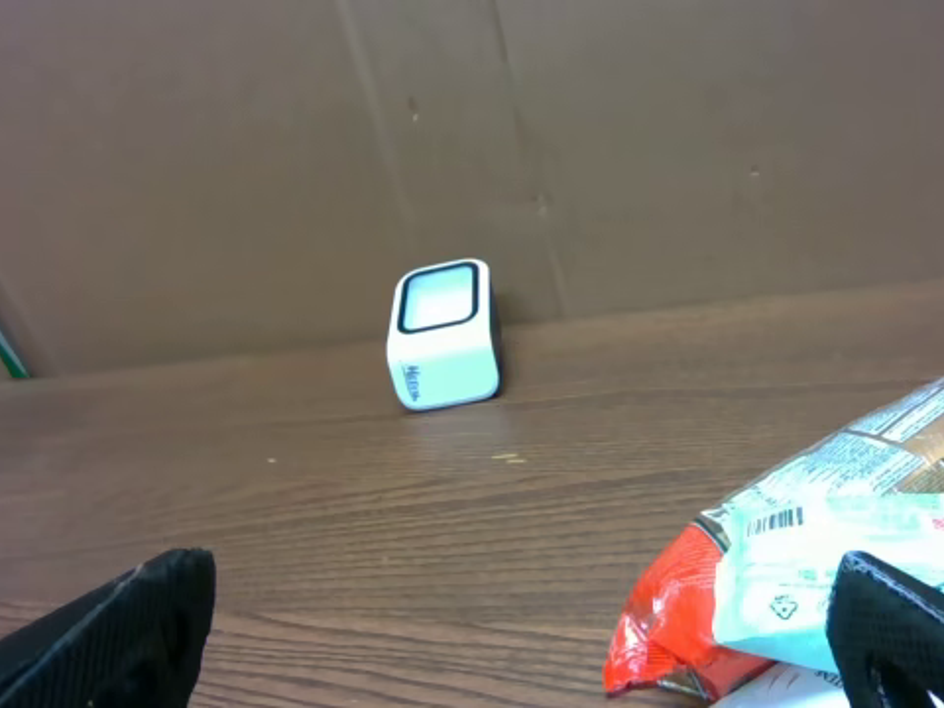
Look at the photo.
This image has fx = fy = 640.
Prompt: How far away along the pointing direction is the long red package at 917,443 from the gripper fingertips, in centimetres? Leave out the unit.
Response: 17.6

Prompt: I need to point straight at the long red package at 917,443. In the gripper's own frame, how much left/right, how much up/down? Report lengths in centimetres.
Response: right by 18.2 / down by 8.8

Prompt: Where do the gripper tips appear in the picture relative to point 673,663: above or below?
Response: above

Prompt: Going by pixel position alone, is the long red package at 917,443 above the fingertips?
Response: yes

